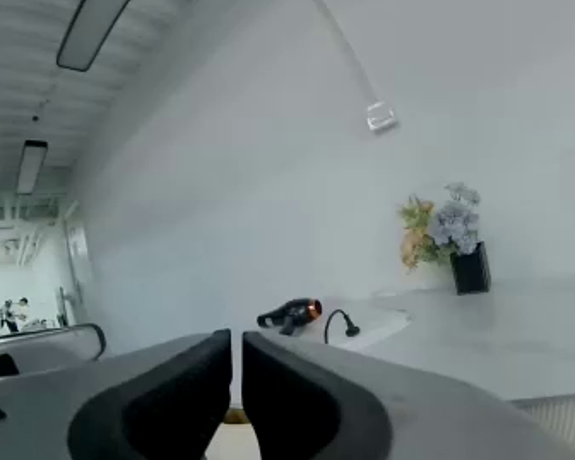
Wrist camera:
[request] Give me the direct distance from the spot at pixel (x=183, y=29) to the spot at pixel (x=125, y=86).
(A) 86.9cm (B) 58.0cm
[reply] (A)
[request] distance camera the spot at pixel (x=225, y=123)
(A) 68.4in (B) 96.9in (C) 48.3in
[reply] (C)
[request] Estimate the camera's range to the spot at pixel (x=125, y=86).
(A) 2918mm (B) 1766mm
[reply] (B)
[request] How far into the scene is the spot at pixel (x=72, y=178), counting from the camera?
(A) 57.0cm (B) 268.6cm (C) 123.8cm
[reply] (B)
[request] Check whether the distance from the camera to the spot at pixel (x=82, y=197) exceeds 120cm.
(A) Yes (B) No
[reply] (A)
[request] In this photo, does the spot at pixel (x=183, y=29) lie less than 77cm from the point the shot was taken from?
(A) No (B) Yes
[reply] (A)
